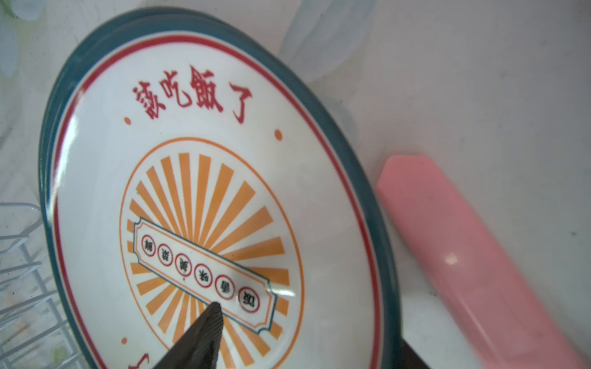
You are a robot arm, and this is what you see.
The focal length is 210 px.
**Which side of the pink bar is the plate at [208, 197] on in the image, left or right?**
Left

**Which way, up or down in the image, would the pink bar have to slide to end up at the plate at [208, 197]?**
Up

